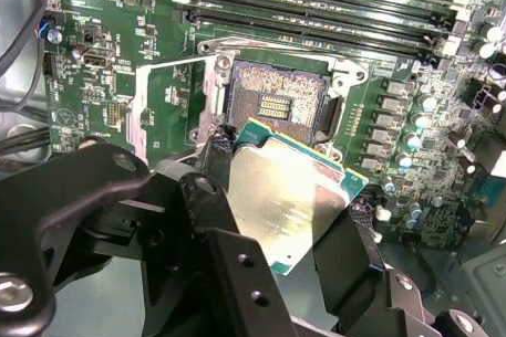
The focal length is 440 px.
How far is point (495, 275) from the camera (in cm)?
26.4
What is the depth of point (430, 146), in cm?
29.1
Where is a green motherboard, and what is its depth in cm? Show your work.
Position in the image: (358, 53)
Opposite edges: (49, 100), (501, 100)
Apparent size = 501 - 49 = 452 px
Real size ≈ 28.0 cm
Distance = focal length · real size / apparent size = 440 · 28.0 / 452 = 27.3 cm
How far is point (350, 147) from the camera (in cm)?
29.1
